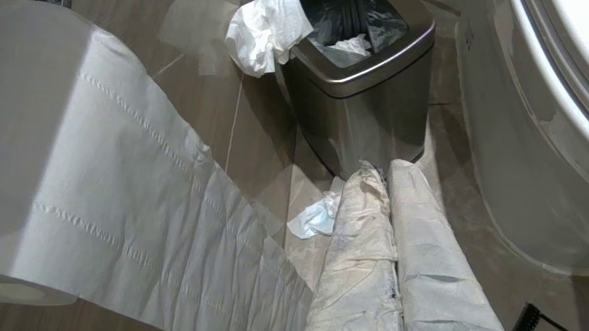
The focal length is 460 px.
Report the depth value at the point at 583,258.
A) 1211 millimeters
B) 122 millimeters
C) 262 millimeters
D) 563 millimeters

D

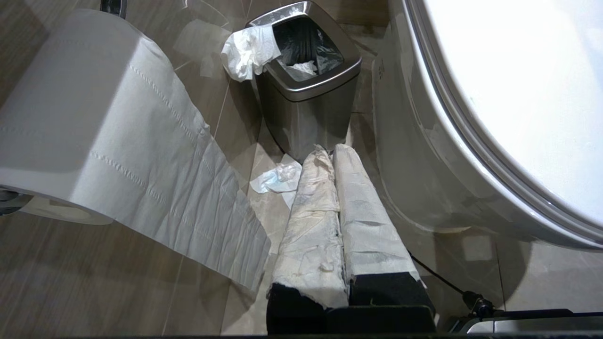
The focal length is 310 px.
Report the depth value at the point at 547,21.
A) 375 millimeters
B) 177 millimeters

A

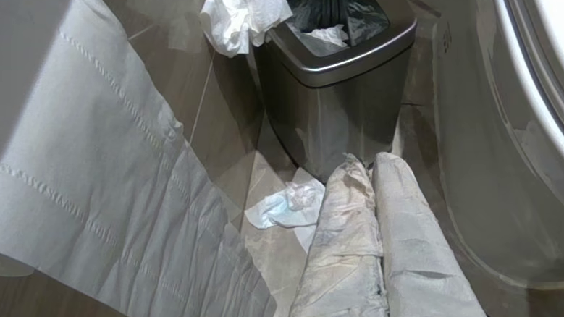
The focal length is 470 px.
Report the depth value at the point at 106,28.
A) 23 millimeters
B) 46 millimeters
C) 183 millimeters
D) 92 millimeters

C

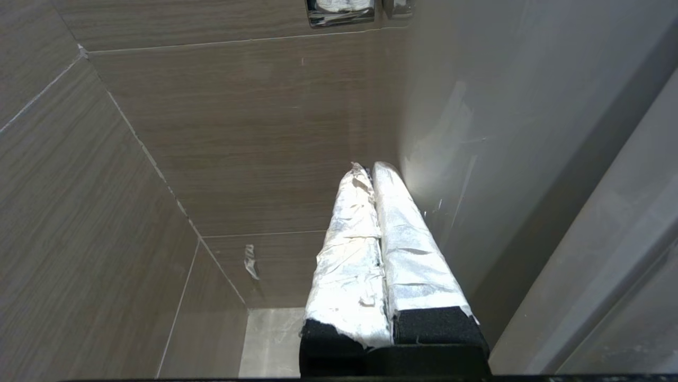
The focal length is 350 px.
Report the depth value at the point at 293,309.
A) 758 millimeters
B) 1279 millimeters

A

